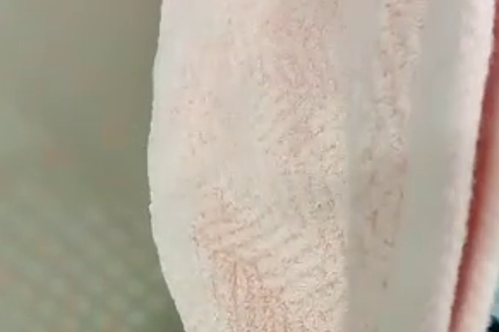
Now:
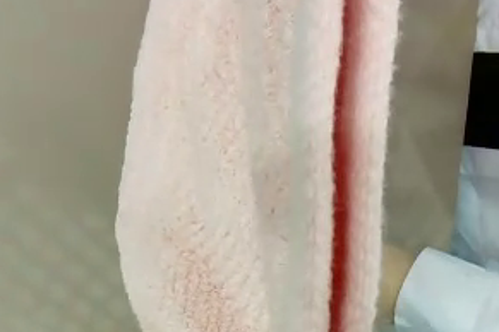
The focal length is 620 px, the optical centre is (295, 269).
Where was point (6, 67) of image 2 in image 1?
[10, 63]
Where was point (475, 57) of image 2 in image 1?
hidden
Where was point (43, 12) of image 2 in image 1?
[49, 9]
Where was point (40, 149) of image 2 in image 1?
[43, 145]
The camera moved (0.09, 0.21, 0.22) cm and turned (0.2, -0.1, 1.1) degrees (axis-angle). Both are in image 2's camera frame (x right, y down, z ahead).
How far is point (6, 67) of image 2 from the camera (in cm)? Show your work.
Match in image 1: (10, 63)
Lens distortion: too large to triangulate
Depth by eye ≈ 41.8 cm
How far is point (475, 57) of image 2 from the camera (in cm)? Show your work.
Match in image 1: hidden, so can't triangulate
Depth by eye ≈ 54.5 cm
